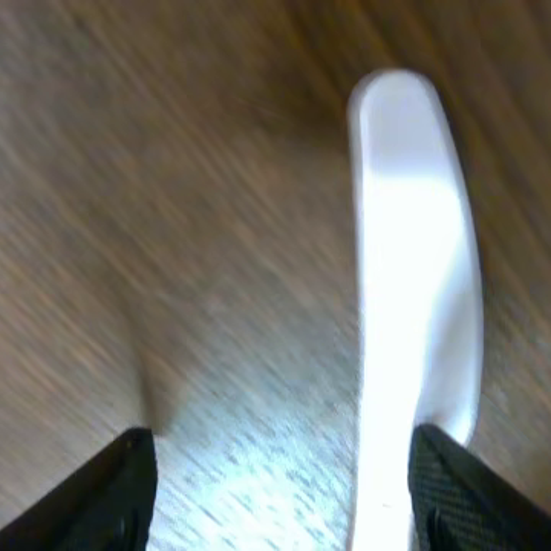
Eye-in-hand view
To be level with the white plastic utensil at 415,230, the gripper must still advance 0.6 cm.
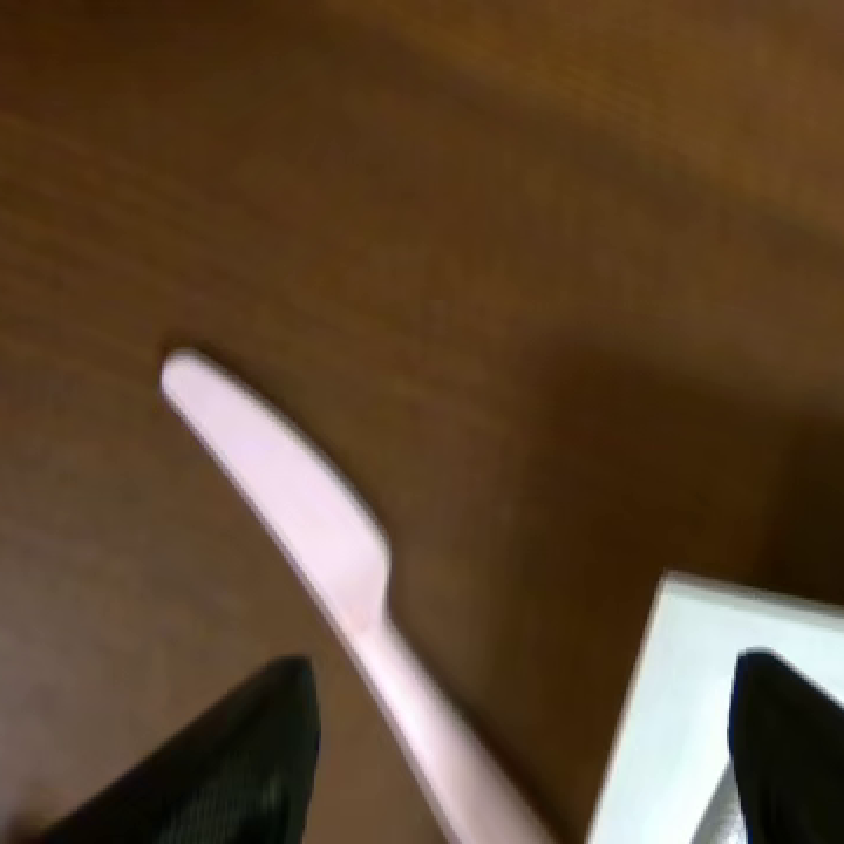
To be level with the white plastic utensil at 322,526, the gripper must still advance 9.4 cm.
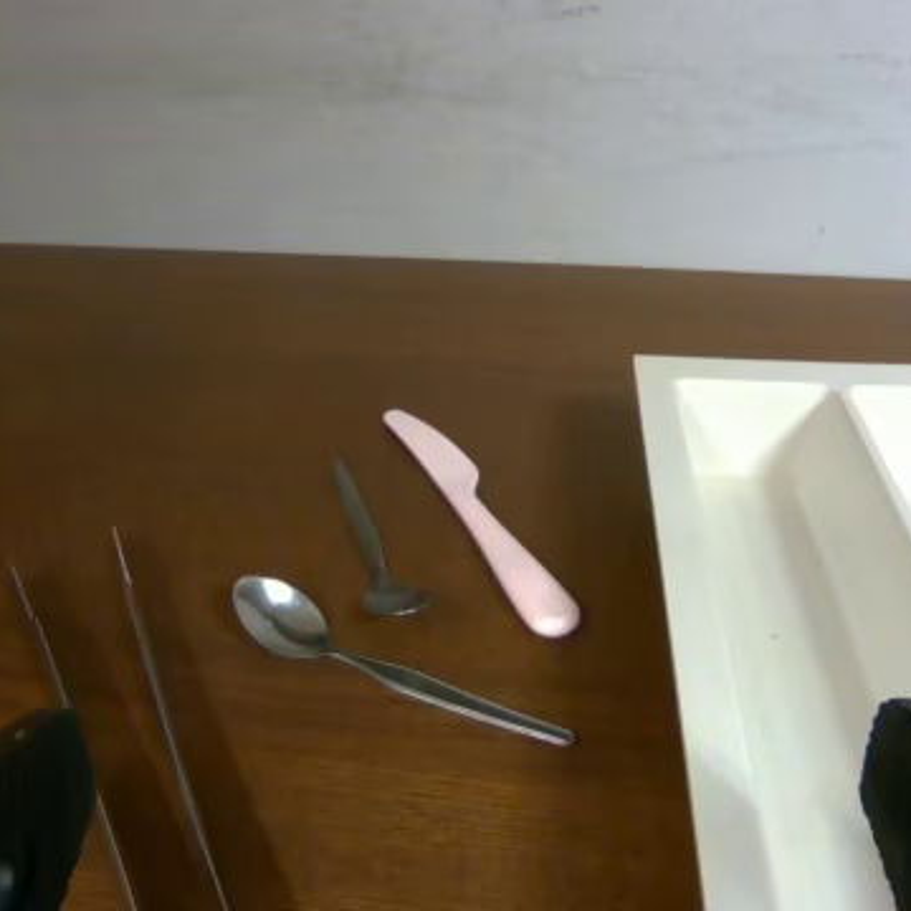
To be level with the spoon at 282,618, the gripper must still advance 19.5 cm.
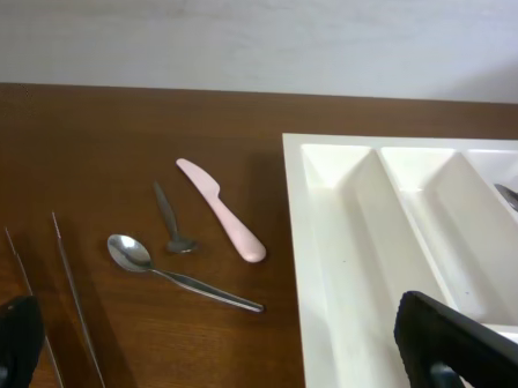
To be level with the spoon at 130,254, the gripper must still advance 19.5 cm.
